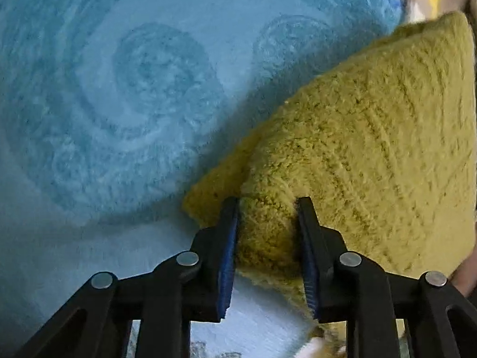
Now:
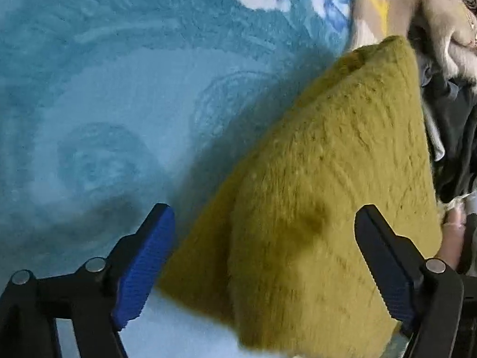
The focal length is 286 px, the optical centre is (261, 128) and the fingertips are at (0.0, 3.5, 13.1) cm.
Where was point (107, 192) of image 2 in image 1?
[159, 95]
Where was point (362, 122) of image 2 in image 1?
[409, 79]
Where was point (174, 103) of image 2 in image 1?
[240, 27]
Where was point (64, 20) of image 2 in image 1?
out of view
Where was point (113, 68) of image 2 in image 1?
out of view
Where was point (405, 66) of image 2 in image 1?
[462, 40]
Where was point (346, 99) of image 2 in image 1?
[397, 54]
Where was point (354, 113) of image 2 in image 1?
[402, 68]
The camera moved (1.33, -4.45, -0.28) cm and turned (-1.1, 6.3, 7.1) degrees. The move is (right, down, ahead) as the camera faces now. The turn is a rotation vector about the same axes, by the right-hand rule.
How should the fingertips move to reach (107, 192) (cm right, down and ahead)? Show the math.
Same point in image 1: (159, 95)
Lens distortion: too large to triangulate
Depth by eye ≈ 13.0 cm
Right of the camera ≈ -7.9 cm
Down from the camera ≈ 3.3 cm
From the fingertips = (right, down, depth) − fingertips = (-7.9, 3.3, 13.0) − (0.0, 3.5, 13.1) = (-7.9, -0.2, -0.1) cm
If I closed now, would that point be between the fingertips? no
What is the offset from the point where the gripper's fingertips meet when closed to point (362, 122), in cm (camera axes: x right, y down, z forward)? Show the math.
Same point in image 1: (409, 79)
Lens distortion: too large to triangulate
Depth by eye ≈ 16.0 cm
Right of the camera ≈ 5.9 cm
Down from the camera ≈ -0.3 cm
From the fingertips = (right, down, depth) − fingertips = (5.9, -0.3, 16.0) − (0.0, 3.5, 13.1) = (5.9, -3.8, 2.9) cm
If I closed now, would that point be between the fingertips? no
